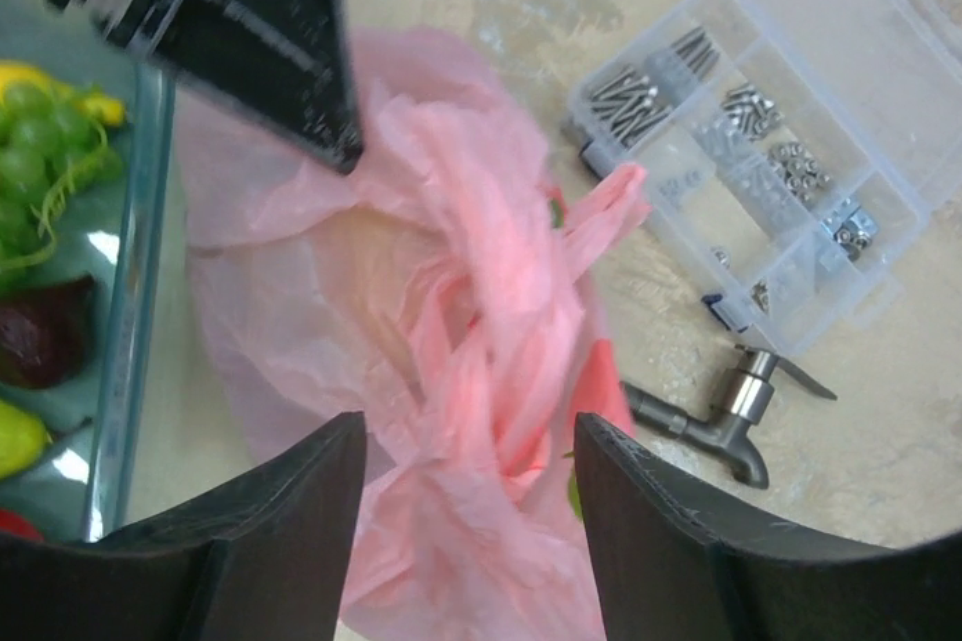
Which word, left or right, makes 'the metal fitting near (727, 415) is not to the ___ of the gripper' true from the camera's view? left
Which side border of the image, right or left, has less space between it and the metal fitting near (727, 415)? right
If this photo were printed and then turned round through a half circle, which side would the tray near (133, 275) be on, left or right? right
